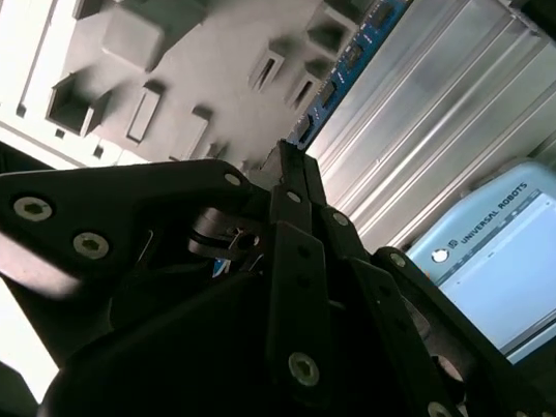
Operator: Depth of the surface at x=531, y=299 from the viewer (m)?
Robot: About 0.478 metres from the camera.
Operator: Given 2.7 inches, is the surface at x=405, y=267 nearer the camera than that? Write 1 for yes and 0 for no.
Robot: 0
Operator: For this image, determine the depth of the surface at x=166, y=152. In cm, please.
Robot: Maybe 39.5 centimetres.
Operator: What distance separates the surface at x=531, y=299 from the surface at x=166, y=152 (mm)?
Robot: Approximately 437 millimetres.
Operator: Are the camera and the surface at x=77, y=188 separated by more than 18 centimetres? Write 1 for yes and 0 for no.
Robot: 0
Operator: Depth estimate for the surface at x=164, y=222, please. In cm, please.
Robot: That's 9.9 centimetres.
